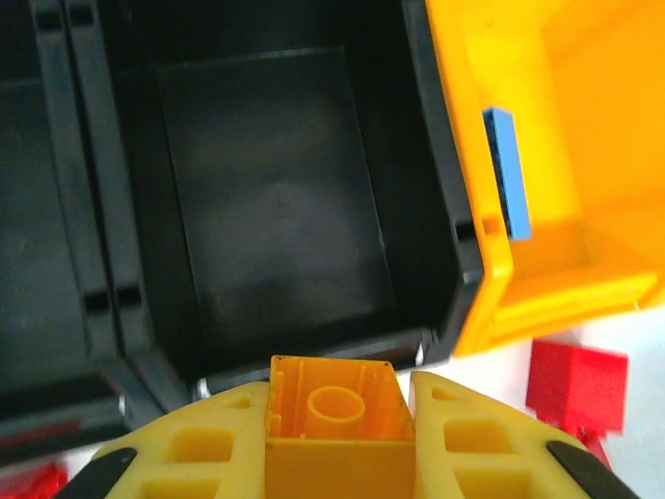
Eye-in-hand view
Query: The yellow brick located at (335, 411) is it farther from camera than the spot at (413, 351)?
Result: No.
Query: Which one is more distant from the lens: the spot at (108, 194) or the blue brick located at (509, 171)?
Result: blue brick located at (509, 171)
Query: Distance from camera: which is greater, the spot at (382, 52) or the spot at (600, 278)?
Result: spot at (600, 278)
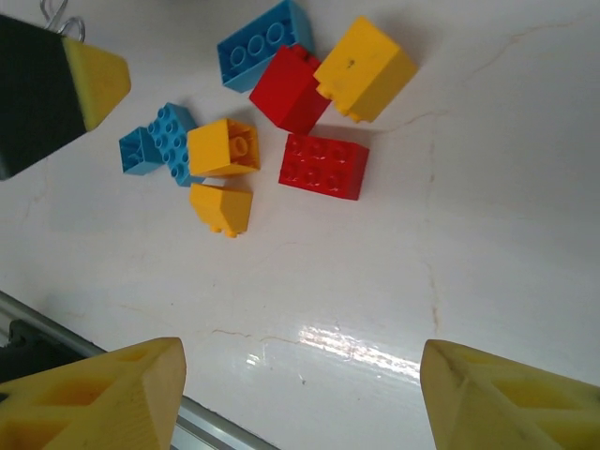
Query: The spot at (129, 88) is it farther from camera than the flat red brick located at (322, 165)?
Result: No.
Query: Which one is more distant from the lens: the small blue bricks located at (158, 141) or the spot at (19, 405)?
Result: small blue bricks located at (158, 141)
Query: Distance from camera: which is greater, the spot at (394, 102) or the spot at (552, 39)?
Result: spot at (394, 102)
